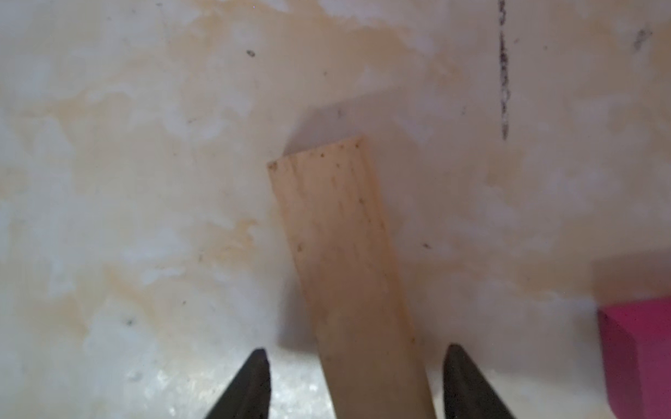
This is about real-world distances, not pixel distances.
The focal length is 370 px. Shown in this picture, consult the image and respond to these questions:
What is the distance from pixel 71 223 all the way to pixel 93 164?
18 mm

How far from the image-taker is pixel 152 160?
0.104m

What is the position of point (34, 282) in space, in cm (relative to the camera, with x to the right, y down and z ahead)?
(-8.9, 2.0, 11.5)

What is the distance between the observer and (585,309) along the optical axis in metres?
0.101

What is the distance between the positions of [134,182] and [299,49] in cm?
5.9

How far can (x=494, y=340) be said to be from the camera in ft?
0.346

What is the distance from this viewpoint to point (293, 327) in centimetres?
11.0

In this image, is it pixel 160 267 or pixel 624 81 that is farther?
pixel 160 267

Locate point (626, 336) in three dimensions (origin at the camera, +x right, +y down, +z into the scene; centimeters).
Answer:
(7.1, 2.9, 9.1)

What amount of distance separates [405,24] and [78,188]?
3.99 inches

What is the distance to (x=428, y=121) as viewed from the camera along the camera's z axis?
0.095m

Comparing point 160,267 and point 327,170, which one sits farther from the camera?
point 160,267

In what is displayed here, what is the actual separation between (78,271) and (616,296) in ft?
0.500

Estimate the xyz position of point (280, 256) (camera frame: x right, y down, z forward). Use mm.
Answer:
(-15, 12, 106)

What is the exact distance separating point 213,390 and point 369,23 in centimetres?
10.8

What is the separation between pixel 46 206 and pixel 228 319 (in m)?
0.061

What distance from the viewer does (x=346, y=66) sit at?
0.309 feet

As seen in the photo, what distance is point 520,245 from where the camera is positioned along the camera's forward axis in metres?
0.099

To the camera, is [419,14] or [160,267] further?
[160,267]

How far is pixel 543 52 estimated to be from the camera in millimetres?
89

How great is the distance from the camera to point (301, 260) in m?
0.090
